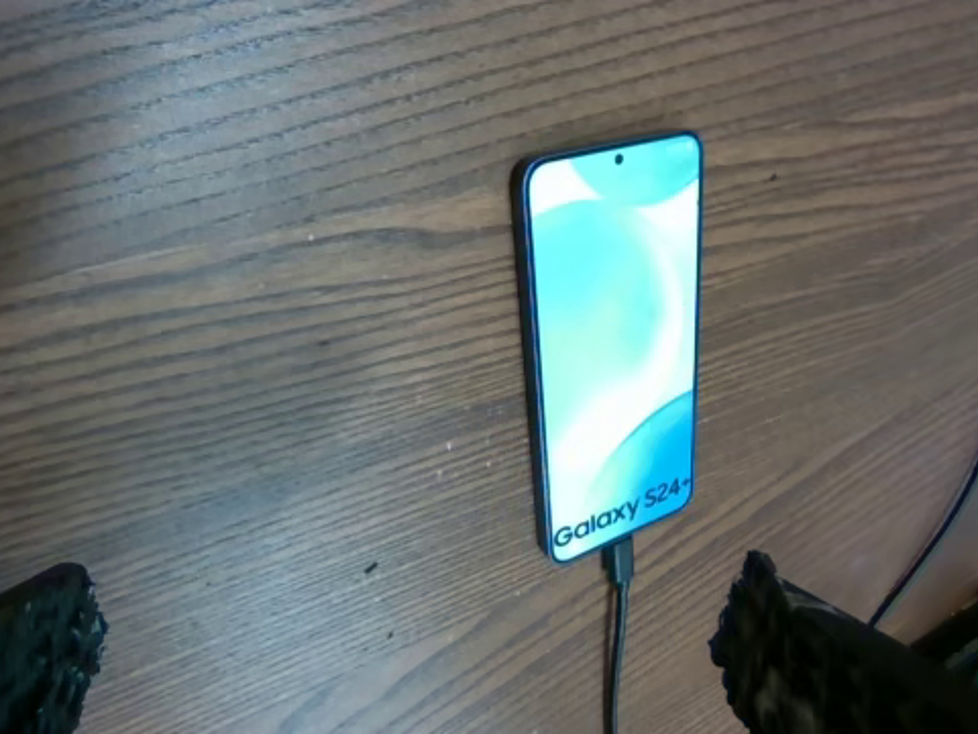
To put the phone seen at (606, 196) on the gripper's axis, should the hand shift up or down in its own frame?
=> You'd move up.
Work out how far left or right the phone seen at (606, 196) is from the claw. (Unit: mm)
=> Probably 61 mm to the right.
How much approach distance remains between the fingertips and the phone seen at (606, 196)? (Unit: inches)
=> I'd say 5.9 in.
